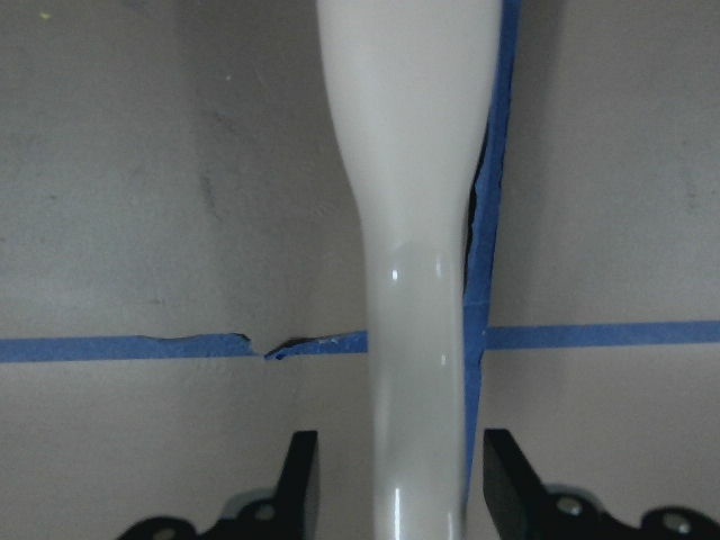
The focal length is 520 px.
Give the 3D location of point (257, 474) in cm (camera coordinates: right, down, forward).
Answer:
(-4.4, 8.6, 22.2)

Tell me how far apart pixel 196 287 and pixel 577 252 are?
13.7 centimetres

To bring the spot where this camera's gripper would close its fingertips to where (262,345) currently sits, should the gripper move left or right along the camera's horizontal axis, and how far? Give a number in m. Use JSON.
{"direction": "left", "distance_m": 0.049}

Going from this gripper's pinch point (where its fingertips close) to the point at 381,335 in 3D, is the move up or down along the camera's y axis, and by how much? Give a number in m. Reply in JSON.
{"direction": "up", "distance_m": 0.042}

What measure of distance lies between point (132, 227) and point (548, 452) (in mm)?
189

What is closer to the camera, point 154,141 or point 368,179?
point 368,179

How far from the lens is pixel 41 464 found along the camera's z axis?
21.5 cm

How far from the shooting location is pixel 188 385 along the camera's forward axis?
202 millimetres

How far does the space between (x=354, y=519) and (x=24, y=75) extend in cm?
21.2

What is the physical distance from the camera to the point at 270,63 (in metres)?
0.158

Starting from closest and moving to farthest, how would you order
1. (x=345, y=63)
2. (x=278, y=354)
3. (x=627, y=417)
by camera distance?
(x=345, y=63), (x=278, y=354), (x=627, y=417)

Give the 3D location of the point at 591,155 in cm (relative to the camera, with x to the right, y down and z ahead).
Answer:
(7.6, -3.9, 17.3)

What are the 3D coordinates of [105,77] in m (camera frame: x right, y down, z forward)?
(-0.077, -0.059, 0.157)

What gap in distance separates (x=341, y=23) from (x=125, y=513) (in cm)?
22.2

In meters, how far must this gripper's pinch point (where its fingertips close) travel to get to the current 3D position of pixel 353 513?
0.090

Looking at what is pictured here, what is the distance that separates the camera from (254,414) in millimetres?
210

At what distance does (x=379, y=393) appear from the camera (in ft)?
0.419

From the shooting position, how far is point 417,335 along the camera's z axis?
124mm

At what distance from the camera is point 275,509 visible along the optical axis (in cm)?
11.1

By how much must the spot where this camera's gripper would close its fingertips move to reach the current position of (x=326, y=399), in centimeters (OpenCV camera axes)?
(-2.6, -0.7, 4.8)

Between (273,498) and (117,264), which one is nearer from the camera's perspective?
(273,498)

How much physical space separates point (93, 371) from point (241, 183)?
0.095 metres

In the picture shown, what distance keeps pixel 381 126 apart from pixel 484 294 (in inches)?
3.85

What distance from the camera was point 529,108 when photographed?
166mm

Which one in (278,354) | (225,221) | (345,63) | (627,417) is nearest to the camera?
(345,63)

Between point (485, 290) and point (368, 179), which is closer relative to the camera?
point (368, 179)

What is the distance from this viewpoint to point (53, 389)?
201mm
